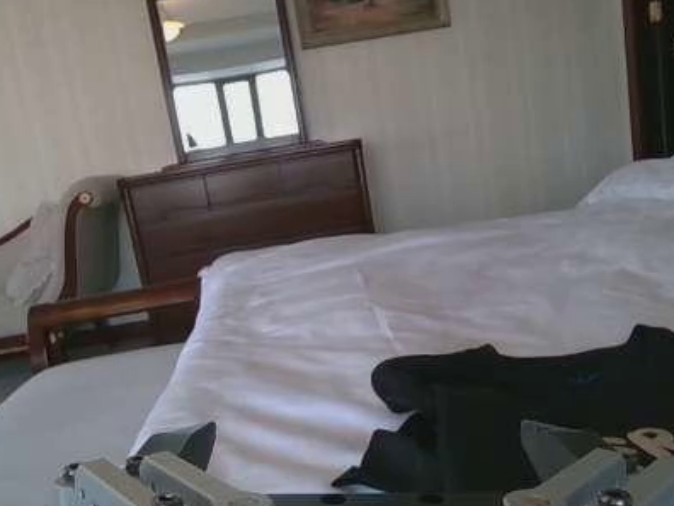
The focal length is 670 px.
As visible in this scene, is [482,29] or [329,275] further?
[482,29]

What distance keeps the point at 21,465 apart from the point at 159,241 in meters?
2.165

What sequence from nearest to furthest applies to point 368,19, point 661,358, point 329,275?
1. point 661,358
2. point 329,275
3. point 368,19

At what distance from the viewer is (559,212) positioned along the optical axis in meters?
1.745

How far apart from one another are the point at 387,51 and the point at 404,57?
0.311ft

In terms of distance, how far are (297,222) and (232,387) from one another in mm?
2456

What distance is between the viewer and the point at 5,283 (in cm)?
338.1

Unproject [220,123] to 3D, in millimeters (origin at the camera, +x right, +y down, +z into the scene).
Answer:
(-611, -676, 3554)

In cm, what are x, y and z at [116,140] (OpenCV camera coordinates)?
(-115.8, -58.8, 354.8)

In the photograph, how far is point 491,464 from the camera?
0.448 m

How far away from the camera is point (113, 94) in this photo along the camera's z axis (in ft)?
11.533

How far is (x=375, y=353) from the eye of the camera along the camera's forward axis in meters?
0.779

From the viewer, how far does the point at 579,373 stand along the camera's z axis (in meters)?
0.637

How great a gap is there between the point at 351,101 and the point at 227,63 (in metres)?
0.675

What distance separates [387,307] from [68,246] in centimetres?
228.8

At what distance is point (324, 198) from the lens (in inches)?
125.97

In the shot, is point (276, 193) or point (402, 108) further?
point (402, 108)

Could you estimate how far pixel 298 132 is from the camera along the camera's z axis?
3.554 meters

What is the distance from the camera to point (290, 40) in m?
3.515

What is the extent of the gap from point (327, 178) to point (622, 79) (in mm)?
1785

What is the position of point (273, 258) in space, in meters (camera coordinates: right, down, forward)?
(-0.149, 0.013, 1.571)

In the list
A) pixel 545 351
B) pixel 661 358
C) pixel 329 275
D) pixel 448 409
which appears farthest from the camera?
pixel 329 275

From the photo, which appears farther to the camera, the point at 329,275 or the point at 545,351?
the point at 329,275
